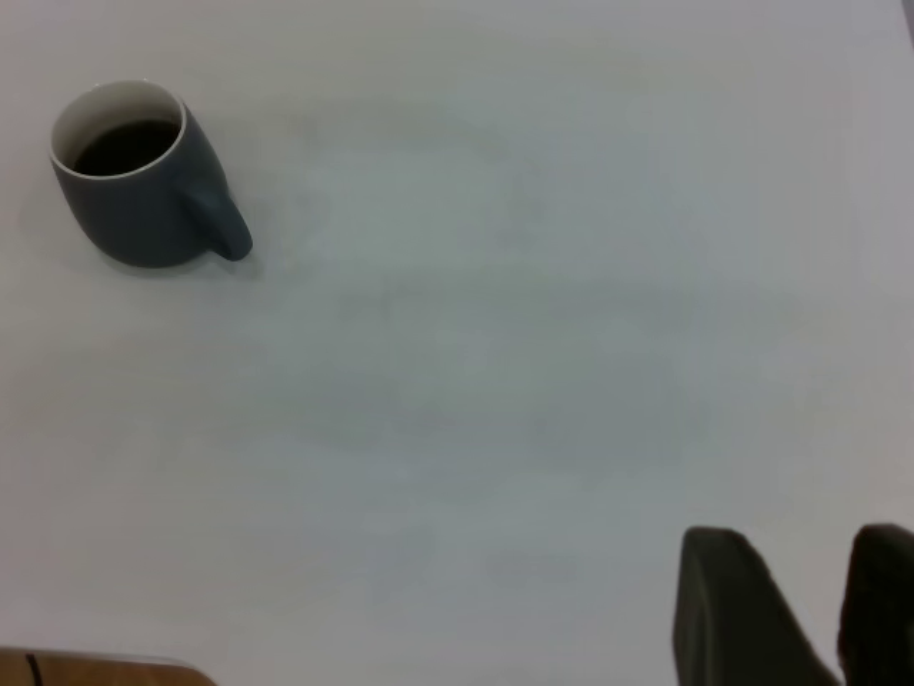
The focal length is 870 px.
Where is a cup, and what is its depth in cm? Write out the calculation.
Location: (140, 193)
Opposite edges: (102, 85), (178, 264)
Span in the image = sqrt((178 - 102)**2 + (264 - 85)**2) = 194 px
Real span ~ 12.7 cm
Depth = focal length * real span / span in the image = 870 * 12.7 / 194 = 57.0 cm
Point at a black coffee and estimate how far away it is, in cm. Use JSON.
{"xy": [129, 146], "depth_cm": 59.5}
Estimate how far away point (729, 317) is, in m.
0.62
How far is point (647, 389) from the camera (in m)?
0.59
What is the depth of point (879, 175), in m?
0.69
